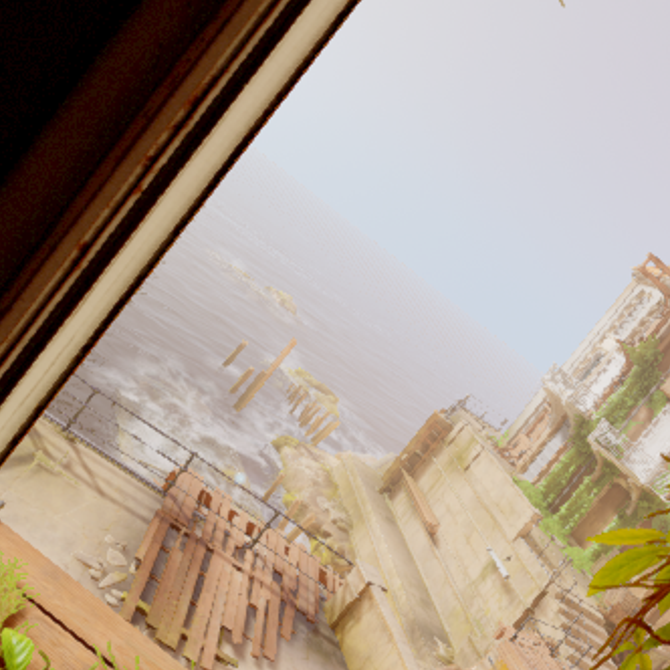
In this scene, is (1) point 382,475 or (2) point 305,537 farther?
(1) point 382,475

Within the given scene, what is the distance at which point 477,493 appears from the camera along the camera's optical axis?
29.2 metres

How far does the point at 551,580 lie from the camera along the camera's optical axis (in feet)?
78.3

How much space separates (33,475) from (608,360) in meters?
30.1

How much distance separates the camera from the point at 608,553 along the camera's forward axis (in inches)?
1117

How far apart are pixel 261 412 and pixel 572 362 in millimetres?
20502

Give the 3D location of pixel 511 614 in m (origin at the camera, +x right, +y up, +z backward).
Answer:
(6.44, -9.98, -24.22)

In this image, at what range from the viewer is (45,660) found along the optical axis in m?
2.35

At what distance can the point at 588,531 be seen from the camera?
30.0 metres

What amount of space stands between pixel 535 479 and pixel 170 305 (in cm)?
3076

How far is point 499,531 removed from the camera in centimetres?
2688

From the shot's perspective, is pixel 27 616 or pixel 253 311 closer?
pixel 27 616

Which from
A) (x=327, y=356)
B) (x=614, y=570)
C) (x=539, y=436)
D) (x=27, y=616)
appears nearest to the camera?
(x=614, y=570)

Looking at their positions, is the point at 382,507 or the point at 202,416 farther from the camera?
the point at 202,416

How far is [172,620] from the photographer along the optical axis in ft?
33.5

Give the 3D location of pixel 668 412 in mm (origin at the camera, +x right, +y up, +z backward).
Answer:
(15383, -3482, -29368)

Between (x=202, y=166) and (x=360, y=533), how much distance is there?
31.7 meters

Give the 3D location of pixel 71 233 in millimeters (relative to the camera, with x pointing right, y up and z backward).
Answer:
(-310, 124, -773)

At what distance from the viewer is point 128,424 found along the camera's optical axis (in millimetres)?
29493

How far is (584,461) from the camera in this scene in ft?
103

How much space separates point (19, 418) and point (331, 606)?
43.6 feet

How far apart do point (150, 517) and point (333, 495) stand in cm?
2279

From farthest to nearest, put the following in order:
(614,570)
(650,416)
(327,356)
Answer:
(327,356), (650,416), (614,570)
